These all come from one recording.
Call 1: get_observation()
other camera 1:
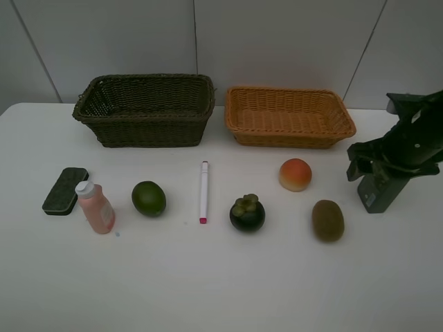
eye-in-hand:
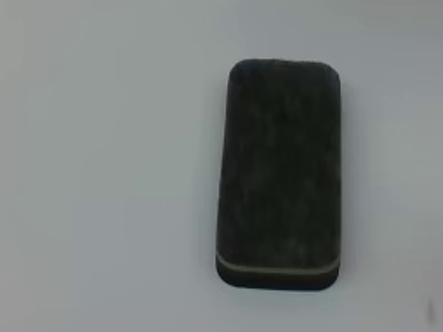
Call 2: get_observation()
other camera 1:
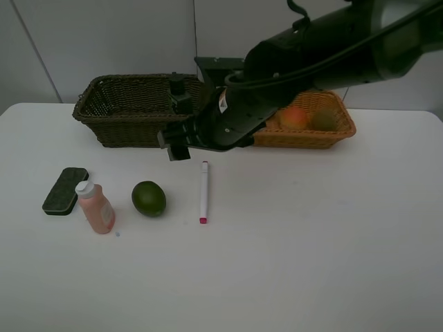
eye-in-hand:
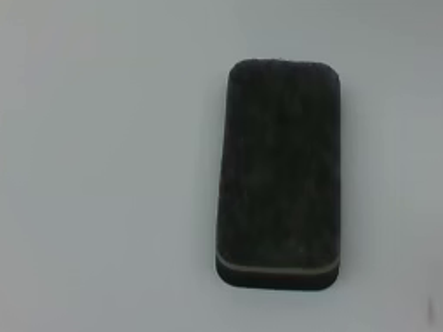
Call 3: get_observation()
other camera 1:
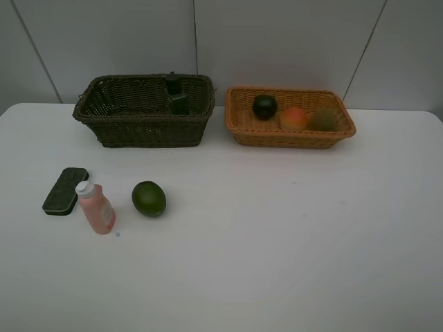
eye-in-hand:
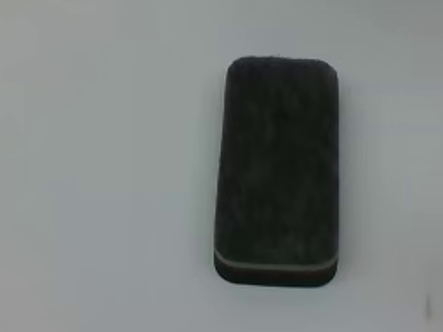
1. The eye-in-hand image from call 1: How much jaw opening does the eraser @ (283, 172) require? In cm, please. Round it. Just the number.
4
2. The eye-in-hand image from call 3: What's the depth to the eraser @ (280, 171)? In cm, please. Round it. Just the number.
44
